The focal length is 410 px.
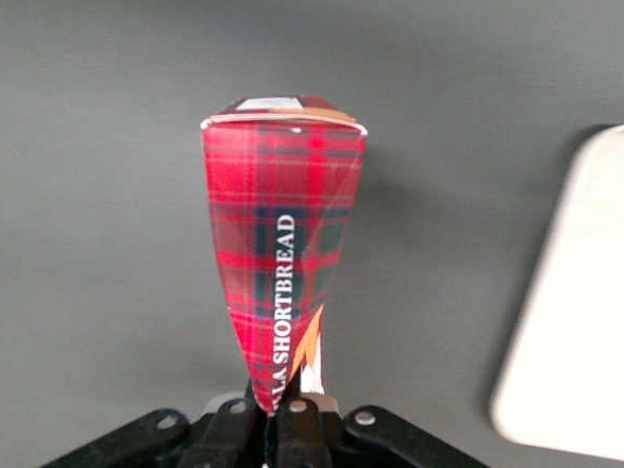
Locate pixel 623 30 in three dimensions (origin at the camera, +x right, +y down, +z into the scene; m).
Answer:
(0.212, -0.139, 0.287)

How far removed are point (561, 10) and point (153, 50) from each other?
10.93 inches

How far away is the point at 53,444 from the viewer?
34.8 centimetres

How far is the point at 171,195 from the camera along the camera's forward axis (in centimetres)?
30.2

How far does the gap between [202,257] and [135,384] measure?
4.96 inches

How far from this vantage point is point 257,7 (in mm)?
275

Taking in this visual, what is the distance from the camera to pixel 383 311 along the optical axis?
32.9 cm

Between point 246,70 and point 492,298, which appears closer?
point 246,70

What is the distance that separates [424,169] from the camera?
304mm

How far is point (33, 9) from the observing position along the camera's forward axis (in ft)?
0.886

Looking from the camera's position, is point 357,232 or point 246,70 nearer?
point 246,70

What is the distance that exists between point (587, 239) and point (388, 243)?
0.151 m

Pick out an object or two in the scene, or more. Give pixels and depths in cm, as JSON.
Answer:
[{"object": "tartan carton", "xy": [284, 278], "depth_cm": 10.5}]

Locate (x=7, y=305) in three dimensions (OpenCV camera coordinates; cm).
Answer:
(-23.9, 5.6, 31.7)

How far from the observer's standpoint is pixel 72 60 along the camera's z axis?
278 millimetres

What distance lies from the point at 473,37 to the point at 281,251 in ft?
0.843

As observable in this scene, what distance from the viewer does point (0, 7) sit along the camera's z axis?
269mm

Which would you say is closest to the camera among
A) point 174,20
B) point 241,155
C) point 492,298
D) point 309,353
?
point 241,155
